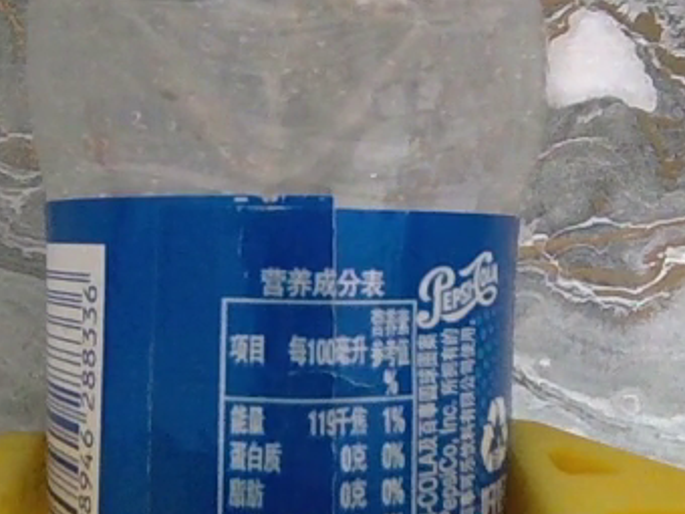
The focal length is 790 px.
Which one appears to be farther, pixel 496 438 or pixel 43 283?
pixel 43 283

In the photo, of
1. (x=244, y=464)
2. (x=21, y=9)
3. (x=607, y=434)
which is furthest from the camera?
(x=607, y=434)

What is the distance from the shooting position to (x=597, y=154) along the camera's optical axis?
0.459 feet

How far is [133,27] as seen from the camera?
70 mm

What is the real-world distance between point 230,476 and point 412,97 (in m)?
0.037

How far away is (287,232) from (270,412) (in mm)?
15

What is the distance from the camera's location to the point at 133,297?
0.229 feet

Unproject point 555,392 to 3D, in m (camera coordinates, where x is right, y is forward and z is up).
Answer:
(0.035, 0.140, -0.022)

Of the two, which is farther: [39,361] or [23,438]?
[39,361]

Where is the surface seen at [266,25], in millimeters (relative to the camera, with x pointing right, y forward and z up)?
(-7, 70, 21)

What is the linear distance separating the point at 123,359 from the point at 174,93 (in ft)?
0.080

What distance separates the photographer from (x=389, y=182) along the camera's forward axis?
0.071 m

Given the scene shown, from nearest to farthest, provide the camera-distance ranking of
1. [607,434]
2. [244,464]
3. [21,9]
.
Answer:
[244,464] → [21,9] → [607,434]

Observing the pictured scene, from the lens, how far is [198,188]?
2.67 inches

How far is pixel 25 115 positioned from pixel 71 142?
0.166 feet

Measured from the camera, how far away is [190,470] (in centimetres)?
6.8

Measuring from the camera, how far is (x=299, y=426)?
0.223 feet

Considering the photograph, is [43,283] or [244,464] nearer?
[244,464]

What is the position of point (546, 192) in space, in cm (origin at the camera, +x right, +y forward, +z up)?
(3.4, 13.8, 1.1)

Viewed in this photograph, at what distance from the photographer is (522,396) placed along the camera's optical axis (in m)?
0.139

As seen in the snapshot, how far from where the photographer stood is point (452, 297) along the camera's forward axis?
2.90 inches

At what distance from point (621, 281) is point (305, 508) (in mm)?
91
